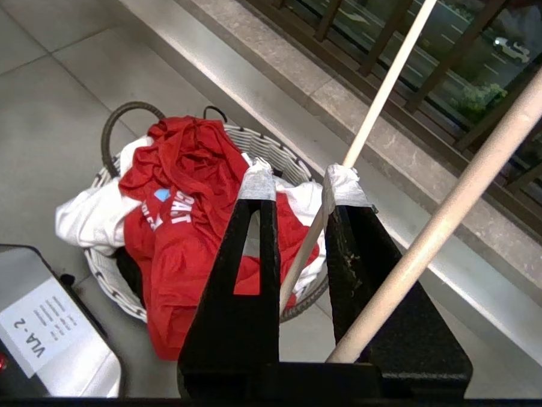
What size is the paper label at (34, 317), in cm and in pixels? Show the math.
Actual size ≈ 9.9 cm
Opposite edges: (20, 298), (60, 352)
Size in the image = sqrt((60 - 20)^2 + (352 - 298)^2) = 67 px
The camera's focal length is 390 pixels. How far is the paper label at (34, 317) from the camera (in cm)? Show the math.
Depth = focal length * actual size / size in the image = 390 * 9.9 / 67 = 57.6 cm
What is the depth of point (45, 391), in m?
0.53
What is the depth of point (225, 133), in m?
0.63
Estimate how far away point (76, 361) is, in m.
0.55
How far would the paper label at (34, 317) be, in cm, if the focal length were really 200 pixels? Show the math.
Depth = focal length * actual size / size in the image = 200 * 9.9 / 67 = 29.6 cm
